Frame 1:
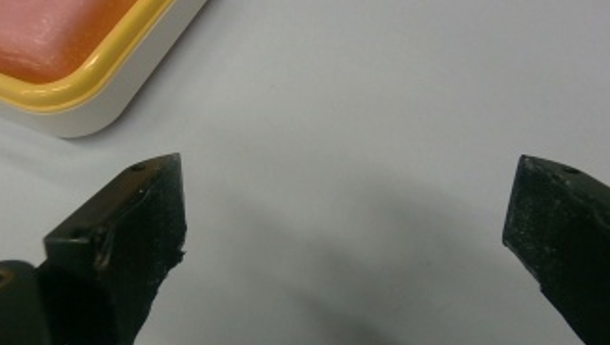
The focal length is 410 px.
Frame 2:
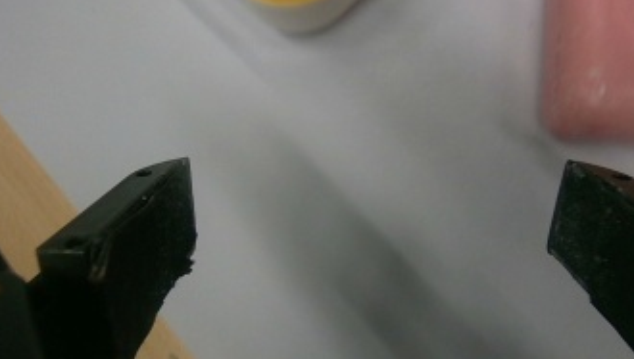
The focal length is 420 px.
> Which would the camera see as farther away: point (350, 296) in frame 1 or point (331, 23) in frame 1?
Point (331, 23) in frame 1.
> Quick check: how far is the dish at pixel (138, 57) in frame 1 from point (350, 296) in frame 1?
13.5 cm.
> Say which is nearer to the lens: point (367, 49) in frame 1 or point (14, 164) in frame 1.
Point (14, 164) in frame 1.
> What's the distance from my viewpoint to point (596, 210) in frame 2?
7.7 cm.
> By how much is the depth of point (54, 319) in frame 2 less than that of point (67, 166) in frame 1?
12.0 cm.
